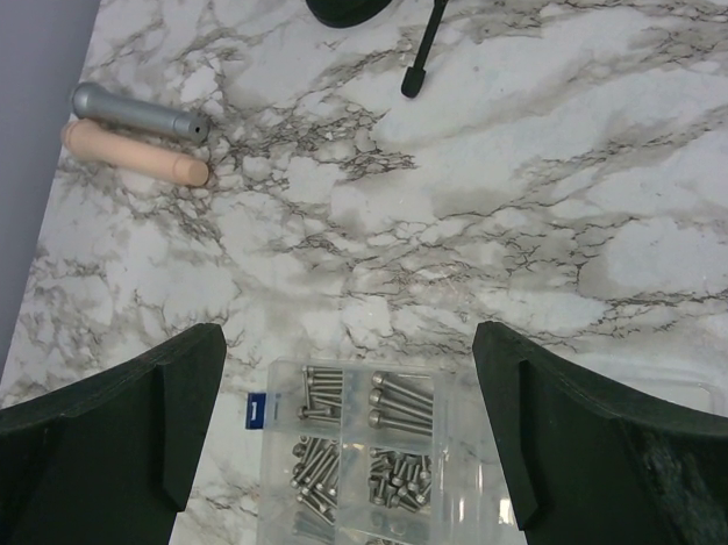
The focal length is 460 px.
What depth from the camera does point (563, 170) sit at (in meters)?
0.289

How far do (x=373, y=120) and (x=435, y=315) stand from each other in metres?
0.167

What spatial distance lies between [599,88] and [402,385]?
23.1 centimetres

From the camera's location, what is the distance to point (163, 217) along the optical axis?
0.489m

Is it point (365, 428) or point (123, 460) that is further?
point (365, 428)

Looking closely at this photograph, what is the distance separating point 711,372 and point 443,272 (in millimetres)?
161

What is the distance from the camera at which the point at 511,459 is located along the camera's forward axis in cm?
11.5

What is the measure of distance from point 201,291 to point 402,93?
0.260m

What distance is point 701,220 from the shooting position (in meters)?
0.248

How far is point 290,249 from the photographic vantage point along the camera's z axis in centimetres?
39.3

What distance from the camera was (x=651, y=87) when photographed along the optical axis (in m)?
0.270

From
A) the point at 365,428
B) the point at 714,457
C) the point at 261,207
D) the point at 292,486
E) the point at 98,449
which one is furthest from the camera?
the point at 261,207

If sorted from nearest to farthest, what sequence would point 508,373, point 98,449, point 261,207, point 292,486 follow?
point 98,449
point 508,373
point 292,486
point 261,207

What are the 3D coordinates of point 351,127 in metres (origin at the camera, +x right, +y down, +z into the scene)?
(-0.010, -0.121, 0.380)

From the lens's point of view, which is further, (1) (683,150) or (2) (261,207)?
(2) (261,207)

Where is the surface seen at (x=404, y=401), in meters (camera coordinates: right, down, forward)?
(0.027, 0.088, 0.312)

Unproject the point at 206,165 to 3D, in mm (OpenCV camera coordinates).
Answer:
(-161, -109, 465)

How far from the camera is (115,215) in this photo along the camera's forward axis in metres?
0.536

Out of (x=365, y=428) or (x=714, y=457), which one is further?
(x=365, y=428)

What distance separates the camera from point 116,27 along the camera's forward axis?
0.604 meters

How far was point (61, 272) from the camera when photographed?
58.1 cm

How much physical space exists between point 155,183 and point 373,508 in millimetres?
405

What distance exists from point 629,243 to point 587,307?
1.73 inches
